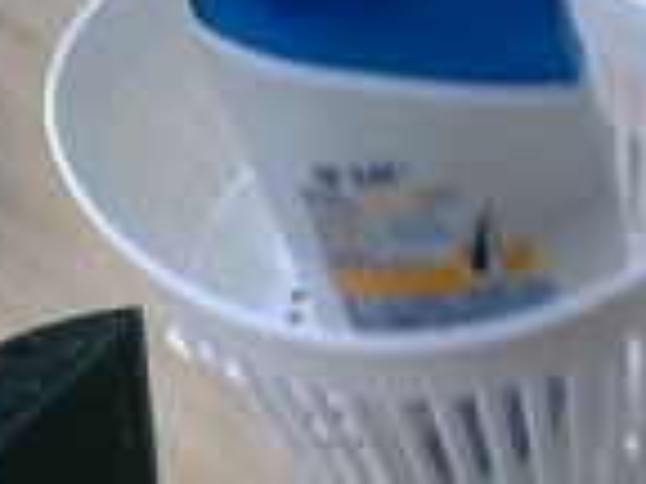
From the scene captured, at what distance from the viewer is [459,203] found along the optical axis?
5.88 inches

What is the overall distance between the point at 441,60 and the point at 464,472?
9.2 cm

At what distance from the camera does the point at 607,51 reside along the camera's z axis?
212 mm

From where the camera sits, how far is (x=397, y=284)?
0.163 metres

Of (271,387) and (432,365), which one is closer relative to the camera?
(432,365)

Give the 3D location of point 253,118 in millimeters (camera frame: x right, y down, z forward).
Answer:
(-9, -18, 147)

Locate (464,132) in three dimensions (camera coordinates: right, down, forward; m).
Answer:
(0.021, -0.016, 0.139)

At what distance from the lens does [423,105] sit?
13.6cm

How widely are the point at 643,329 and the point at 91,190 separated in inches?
4.60

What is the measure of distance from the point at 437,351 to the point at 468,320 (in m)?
0.017

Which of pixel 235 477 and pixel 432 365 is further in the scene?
pixel 235 477

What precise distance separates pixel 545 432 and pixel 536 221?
0.153ft

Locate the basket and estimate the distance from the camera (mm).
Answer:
(473, 405), 175 mm

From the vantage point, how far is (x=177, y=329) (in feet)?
0.652

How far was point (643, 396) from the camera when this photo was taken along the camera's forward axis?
0.607 feet

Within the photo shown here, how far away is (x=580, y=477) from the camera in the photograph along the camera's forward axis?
198 millimetres

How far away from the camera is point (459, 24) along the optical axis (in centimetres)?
12.8

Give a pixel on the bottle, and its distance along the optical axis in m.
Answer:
[401, 96], 0.134 m
